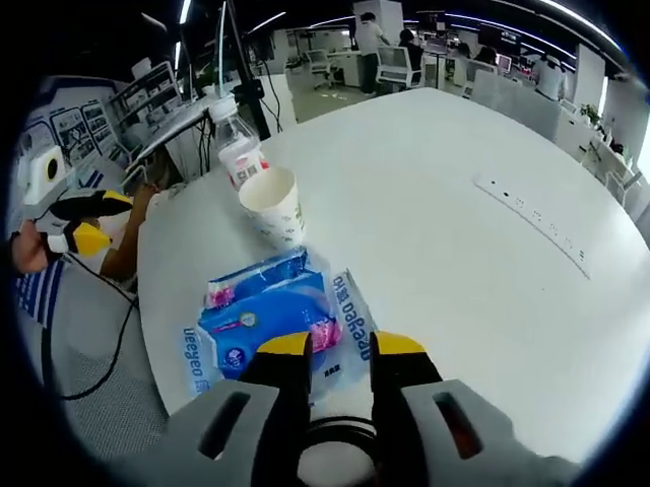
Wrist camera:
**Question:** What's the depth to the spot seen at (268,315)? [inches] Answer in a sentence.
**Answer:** That's 7.2 inches.

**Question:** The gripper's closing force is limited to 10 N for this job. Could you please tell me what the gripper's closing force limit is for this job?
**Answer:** The gripper's closing force is limited to 10 N.

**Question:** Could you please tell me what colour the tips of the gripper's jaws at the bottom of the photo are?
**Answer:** Yellow

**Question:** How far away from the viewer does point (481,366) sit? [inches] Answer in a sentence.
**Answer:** It's about 5.7 inches away.

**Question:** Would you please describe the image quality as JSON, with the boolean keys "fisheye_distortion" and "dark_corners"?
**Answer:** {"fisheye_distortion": true, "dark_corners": true}

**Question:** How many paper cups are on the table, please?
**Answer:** One

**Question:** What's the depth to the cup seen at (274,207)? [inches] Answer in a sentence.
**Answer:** Its depth is about 7.8 inches.

